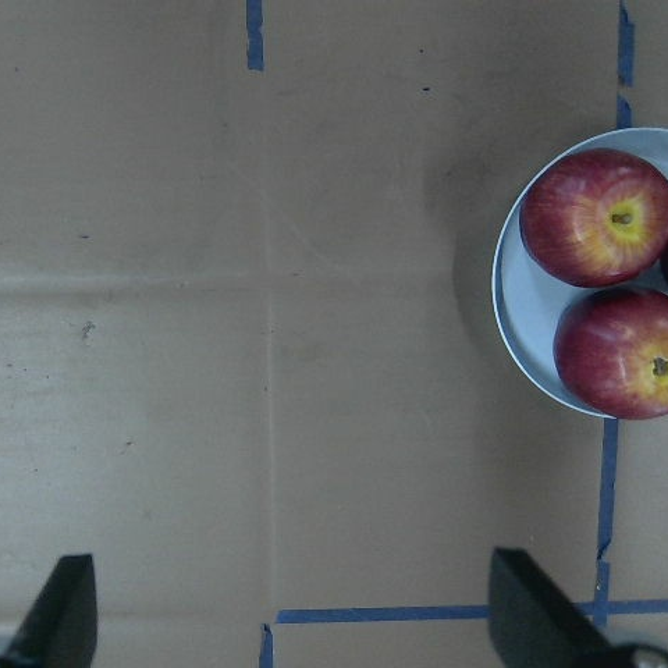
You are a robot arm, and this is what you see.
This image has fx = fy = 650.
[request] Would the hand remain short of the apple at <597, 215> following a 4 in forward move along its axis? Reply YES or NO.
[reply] YES.
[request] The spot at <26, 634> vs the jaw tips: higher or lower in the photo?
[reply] In the photo, the spot at <26, 634> appears lower than the jaw tips.
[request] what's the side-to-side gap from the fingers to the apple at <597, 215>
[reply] 7.1 in to the right or so.
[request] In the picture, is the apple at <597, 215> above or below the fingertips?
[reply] In the picture, the apple at <597, 215> is above the fingertips.
